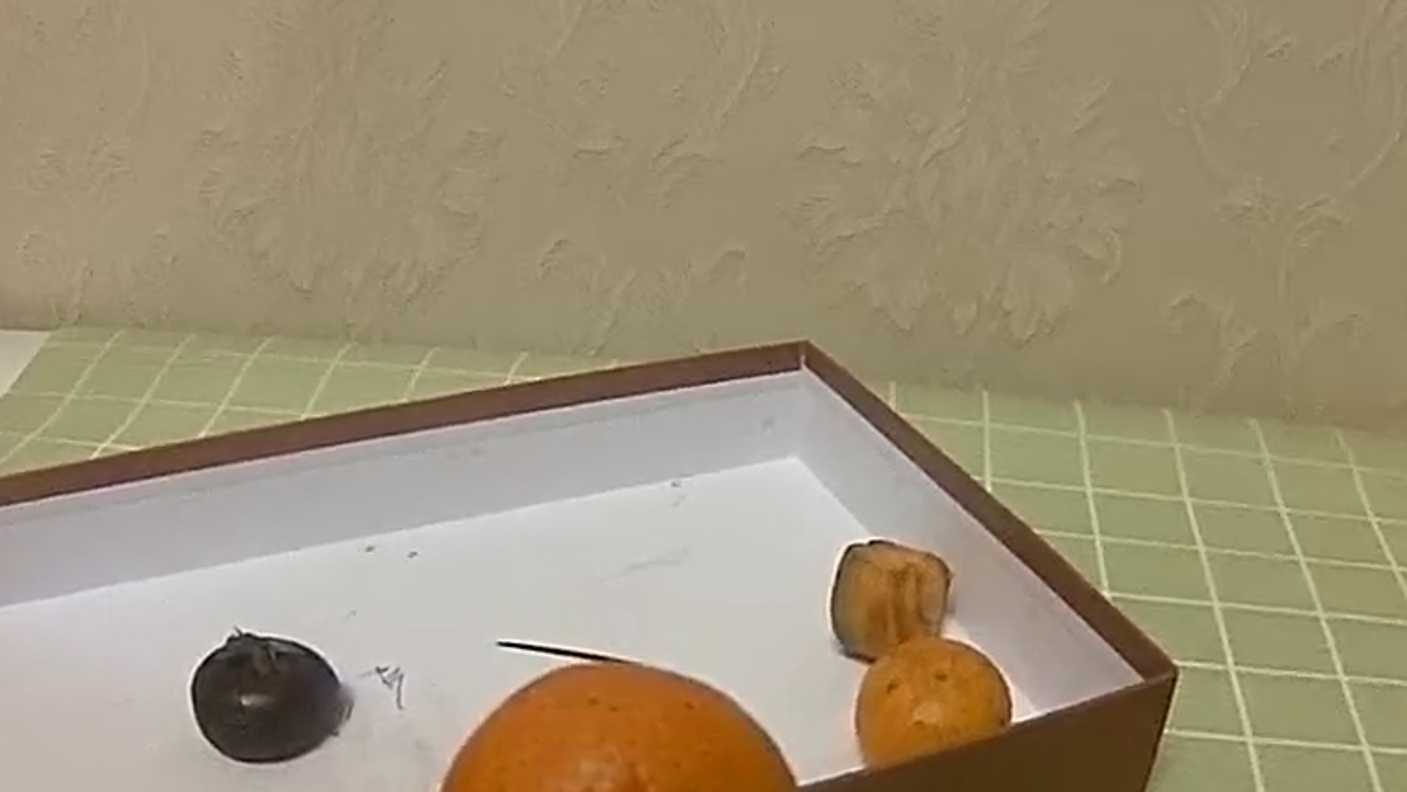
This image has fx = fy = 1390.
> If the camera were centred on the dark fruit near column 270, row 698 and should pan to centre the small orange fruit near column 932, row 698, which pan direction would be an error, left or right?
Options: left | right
left
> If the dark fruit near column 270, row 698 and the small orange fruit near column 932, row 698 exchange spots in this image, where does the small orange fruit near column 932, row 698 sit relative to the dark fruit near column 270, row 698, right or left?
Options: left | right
left
